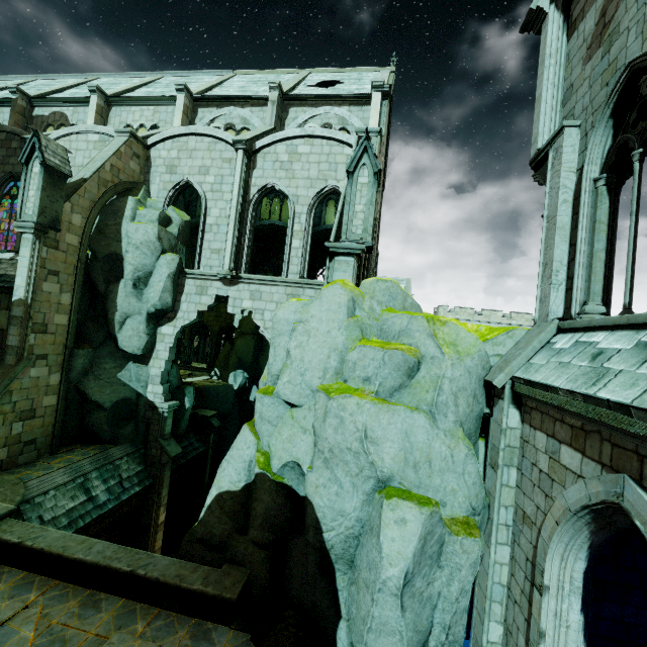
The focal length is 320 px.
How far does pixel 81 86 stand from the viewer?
24.9 metres

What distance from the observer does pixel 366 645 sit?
5852 millimetres

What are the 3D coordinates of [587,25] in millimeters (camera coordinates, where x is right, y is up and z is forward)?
(5816, 6550, 7117)

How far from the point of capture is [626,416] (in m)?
3.75

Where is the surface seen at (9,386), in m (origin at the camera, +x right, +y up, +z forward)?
(-11.17, -2.25, 11.51)

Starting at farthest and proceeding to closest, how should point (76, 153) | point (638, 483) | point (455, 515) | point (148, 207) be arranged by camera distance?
point (76, 153), point (148, 207), point (455, 515), point (638, 483)

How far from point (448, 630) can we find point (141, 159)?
20889 millimetres

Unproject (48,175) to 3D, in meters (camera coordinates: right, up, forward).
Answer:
(-10.21, 5.49, 11.99)

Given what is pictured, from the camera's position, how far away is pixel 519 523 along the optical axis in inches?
250

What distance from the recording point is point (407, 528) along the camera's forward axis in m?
5.65

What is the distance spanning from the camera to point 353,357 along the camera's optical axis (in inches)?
310

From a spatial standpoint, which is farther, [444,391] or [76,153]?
[76,153]

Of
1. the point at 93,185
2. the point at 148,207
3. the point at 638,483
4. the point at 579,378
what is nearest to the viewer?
the point at 638,483

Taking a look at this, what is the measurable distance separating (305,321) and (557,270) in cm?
603

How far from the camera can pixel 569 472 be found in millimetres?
4965

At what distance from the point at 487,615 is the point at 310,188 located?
612 inches

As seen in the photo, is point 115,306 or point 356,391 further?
point 115,306

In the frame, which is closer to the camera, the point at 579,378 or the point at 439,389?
the point at 579,378

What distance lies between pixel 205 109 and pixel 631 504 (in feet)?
82.0

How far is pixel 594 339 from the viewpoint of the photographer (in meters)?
5.38

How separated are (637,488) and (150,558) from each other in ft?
32.7

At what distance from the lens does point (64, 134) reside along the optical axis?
683 inches

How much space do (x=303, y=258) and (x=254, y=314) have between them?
3.49m
